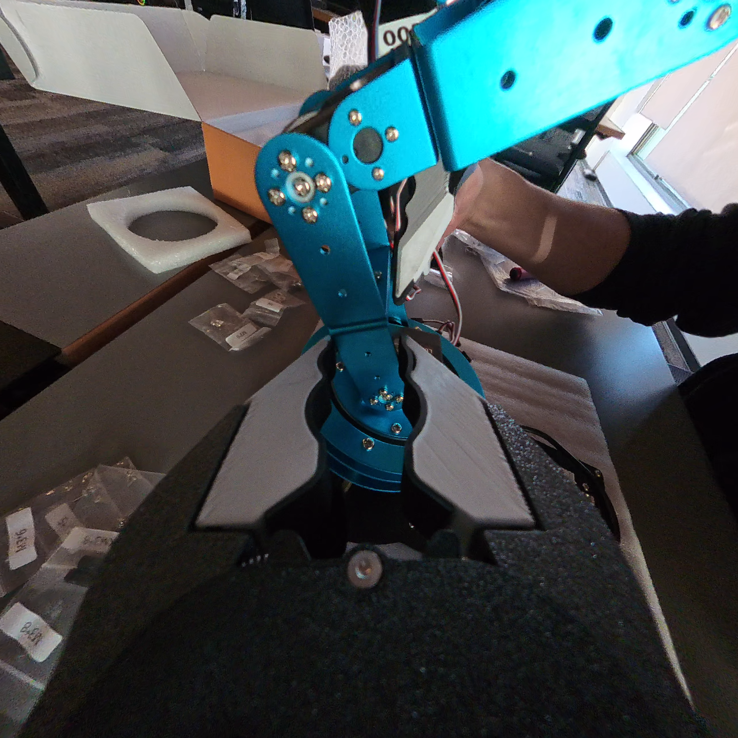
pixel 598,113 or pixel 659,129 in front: Pixel 598,113.
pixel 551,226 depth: 0.33 metres.
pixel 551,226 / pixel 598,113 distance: 2.08 metres.
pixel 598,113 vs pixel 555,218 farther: Pixel 598,113.
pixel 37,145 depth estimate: 1.62 metres.
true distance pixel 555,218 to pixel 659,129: 5.28 metres.
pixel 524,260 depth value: 0.36 metres.
